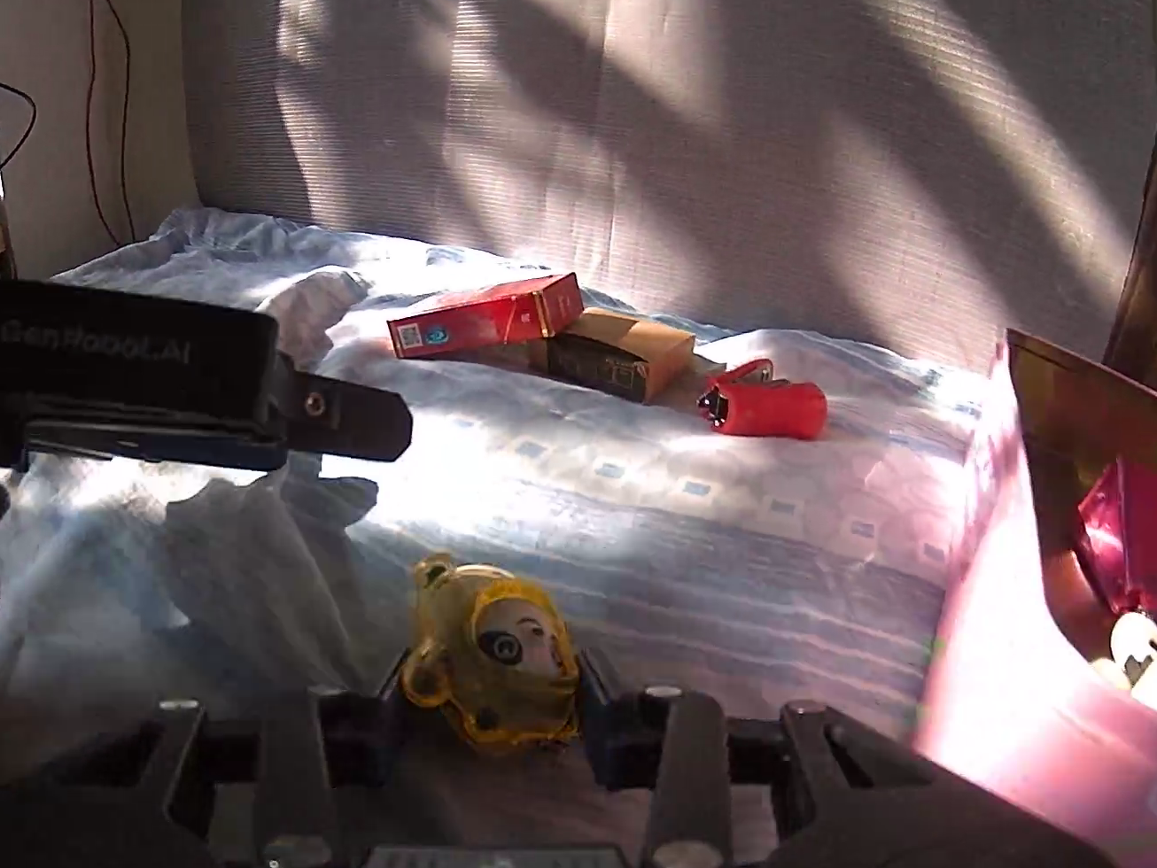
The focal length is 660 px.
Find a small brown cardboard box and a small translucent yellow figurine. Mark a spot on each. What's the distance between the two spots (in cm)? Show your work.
Small brown cardboard box: pixel (627, 356), depth ≈ 29.1 cm
Small translucent yellow figurine: pixel (489, 660), depth ≈ 12.4 cm
Offset in the image plane ≈ 11.6 cm
Depth offset = 29.1 − 12.4 = 16.7 cm
Distance = √(offset in the image plane² + depth offset²) = √(11.6² + 16.7²) = 20.3 cm
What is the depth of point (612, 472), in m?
0.245
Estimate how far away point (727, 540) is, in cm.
21.2
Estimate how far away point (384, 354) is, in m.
0.322
